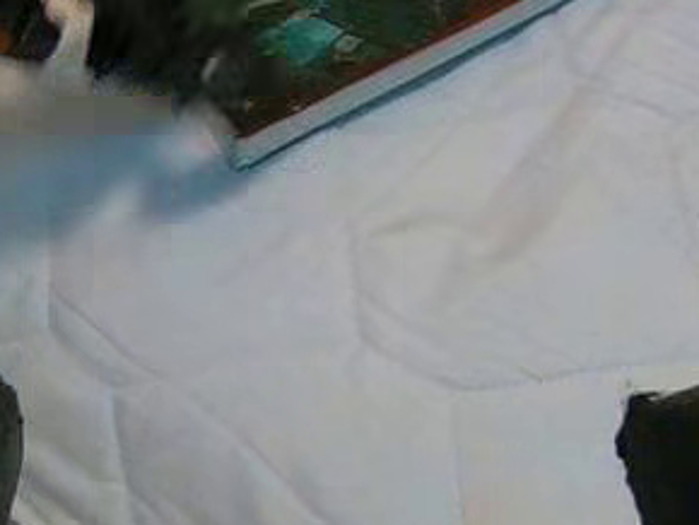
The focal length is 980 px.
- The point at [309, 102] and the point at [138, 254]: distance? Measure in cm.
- 8.2 cm
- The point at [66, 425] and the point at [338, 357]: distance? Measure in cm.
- 10.2 cm
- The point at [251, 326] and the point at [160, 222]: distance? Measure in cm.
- 5.5 cm
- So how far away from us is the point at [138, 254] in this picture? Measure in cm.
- 34.6 cm
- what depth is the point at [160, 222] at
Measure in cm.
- 35.0 cm
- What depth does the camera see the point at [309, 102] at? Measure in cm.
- 35.6 cm
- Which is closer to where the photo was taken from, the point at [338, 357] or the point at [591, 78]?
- the point at [338, 357]
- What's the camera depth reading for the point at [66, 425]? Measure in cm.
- 33.9 cm
